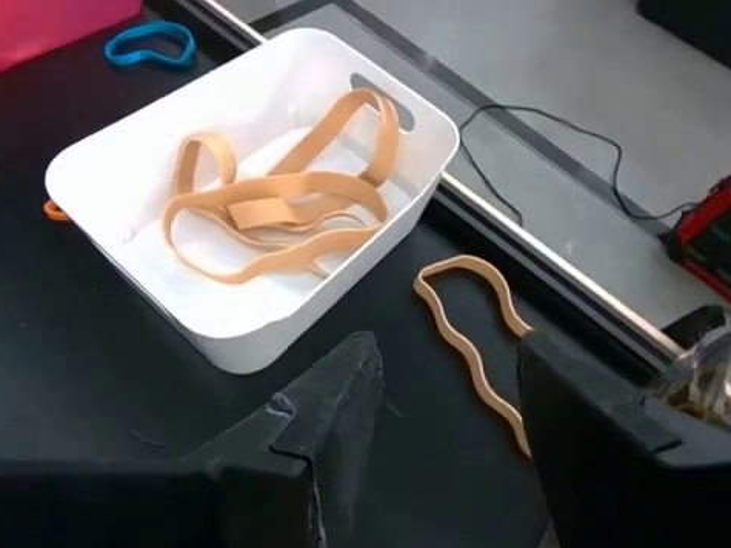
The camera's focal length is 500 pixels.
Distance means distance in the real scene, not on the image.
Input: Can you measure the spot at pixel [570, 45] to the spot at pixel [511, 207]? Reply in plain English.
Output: Just about 0.9 m.
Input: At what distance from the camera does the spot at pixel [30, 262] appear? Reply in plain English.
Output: The camera is 0.3 m from the spot at pixel [30, 262].
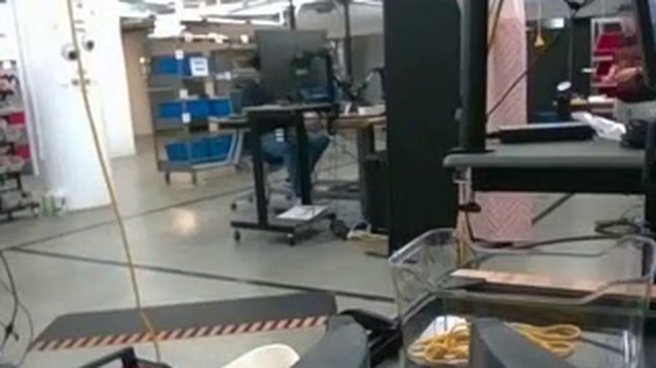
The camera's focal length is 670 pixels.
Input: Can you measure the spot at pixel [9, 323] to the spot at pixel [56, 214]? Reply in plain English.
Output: Just about 2.8 m.
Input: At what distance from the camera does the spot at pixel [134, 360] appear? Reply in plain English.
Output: The camera is 1.8 m from the spot at pixel [134, 360].
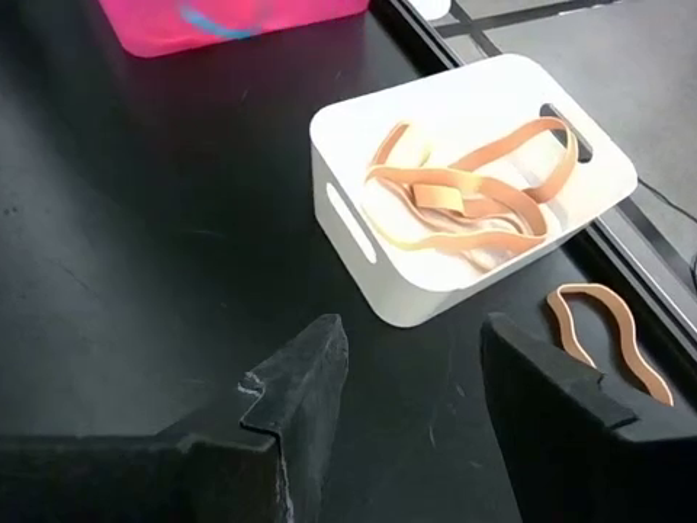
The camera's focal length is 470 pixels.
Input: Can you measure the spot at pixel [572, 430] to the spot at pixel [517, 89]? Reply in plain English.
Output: Just about 0.3 m.
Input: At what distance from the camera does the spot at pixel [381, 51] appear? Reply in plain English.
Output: The camera is 0.5 m from the spot at pixel [381, 51].
